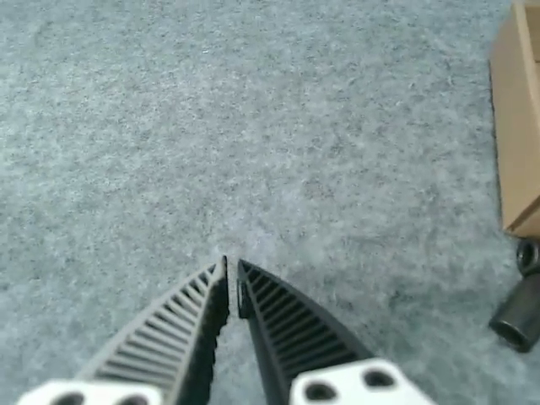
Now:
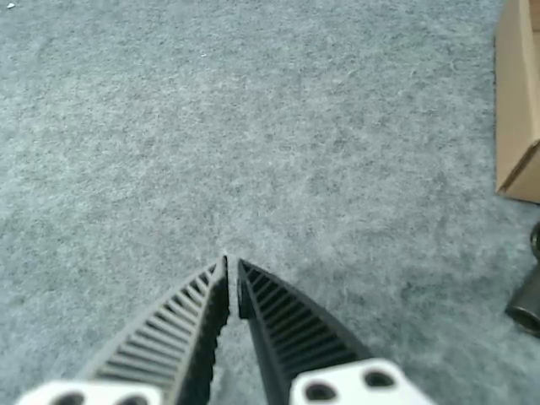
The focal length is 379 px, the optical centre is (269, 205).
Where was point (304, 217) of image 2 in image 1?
[297, 220]
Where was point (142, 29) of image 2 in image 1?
[143, 19]
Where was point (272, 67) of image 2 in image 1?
[274, 69]
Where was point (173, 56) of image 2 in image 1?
[174, 49]
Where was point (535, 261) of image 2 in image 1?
[520, 277]
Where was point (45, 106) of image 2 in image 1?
[39, 91]
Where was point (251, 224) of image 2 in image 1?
[245, 223]
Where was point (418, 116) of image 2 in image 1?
[415, 127]
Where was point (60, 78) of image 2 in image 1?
[56, 64]
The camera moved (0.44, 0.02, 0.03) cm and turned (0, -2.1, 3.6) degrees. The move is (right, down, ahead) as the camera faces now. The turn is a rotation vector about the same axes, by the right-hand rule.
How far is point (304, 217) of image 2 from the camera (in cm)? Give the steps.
In image 1: (297, 220)
Lens distortion: small
Without the rotation = (297, 220) rotated by (0, 2.1, -3.6) degrees = (312, 218)
Parallax in x = 312 − 304 = 8 px, too small to triangulate
Depth ≈ 19.1 cm
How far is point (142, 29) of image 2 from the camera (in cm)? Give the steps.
In image 1: (143, 19)
Lens distortion: small
Without the rotation = (143, 19) rotated by (0, 2.1, -3.6) degrees = (147, 29)
Parallax in x = 147 − 142 = 5 px, too small to triangulate
Depth ≈ 27.5 cm
